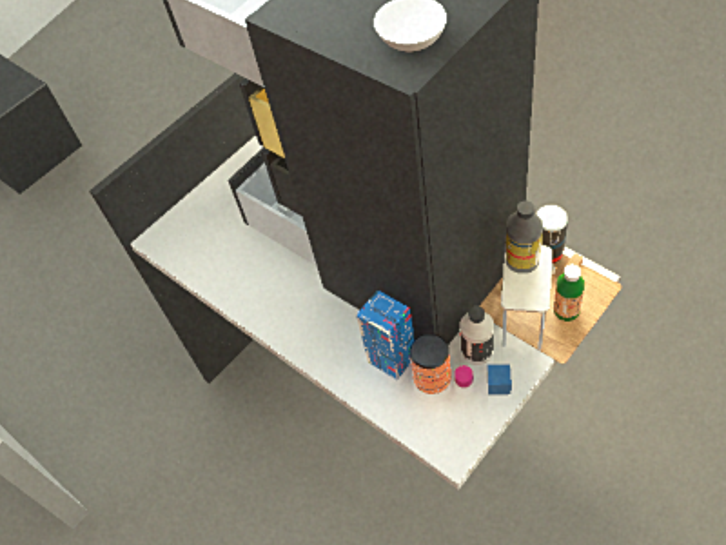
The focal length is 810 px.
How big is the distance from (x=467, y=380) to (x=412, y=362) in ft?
0.418

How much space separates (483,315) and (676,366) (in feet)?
3.416

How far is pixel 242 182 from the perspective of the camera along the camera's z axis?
1746 millimetres

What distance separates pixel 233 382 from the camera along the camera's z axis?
95.17 inches

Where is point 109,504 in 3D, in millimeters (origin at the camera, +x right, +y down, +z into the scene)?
(-689, 632, 2249)

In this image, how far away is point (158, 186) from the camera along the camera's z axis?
1.855 m

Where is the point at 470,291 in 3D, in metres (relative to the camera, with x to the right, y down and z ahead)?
(0.210, 0.037, 1.578)

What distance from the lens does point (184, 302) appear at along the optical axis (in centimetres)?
213.7

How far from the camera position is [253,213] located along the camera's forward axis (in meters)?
1.769

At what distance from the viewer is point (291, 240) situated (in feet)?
5.710

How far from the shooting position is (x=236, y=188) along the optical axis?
1739 mm

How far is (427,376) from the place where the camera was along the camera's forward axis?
4.940 feet

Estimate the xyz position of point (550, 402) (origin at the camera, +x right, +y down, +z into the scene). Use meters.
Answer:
(0.524, 0.363, 2.253)

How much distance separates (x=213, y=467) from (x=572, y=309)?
46.13 inches

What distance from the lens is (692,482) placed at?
2077mm

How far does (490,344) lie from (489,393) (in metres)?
0.093
